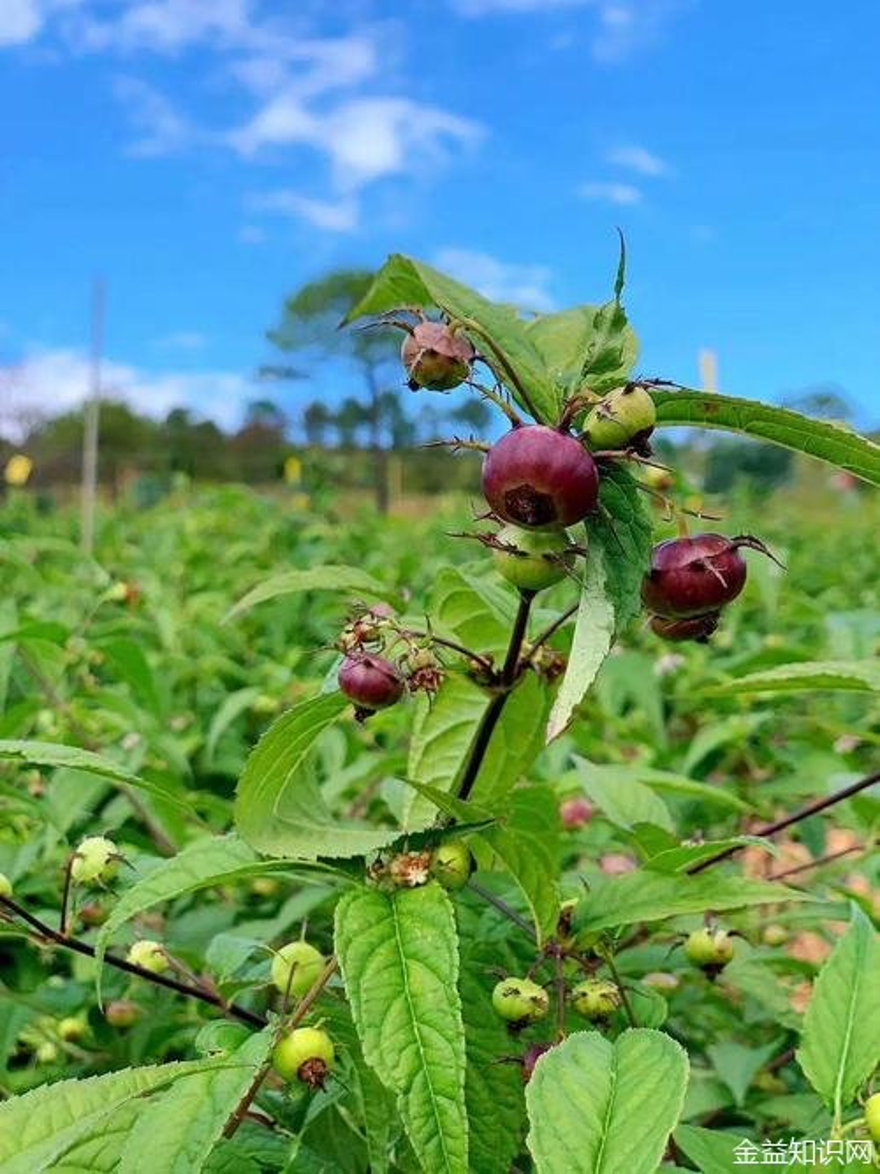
Give me the width of the unripe green fruit at (532, 557), please.
Approximately 14 millimeters.
How far back from the lens is the green leaf at (187, 879)?
I'd say 368 millimeters.
Give me the direct distance from the serrated leaf at (669, 898) to the plant stem at (497, 699).
roughly 57 millimeters
How long do you think the ripening fruit at (696, 574) is?
25 millimeters or so.
